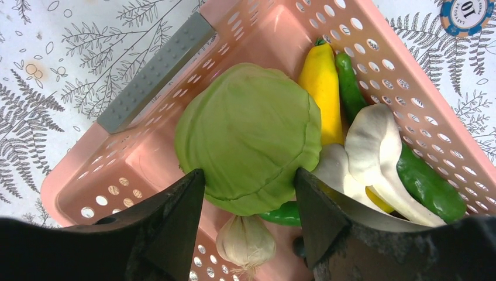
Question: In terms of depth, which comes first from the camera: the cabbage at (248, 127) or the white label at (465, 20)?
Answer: cabbage

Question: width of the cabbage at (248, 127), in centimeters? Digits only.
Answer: 7.4

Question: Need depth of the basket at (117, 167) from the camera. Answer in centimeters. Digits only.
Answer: 21.0

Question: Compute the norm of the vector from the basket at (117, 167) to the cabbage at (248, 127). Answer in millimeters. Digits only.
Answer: 140

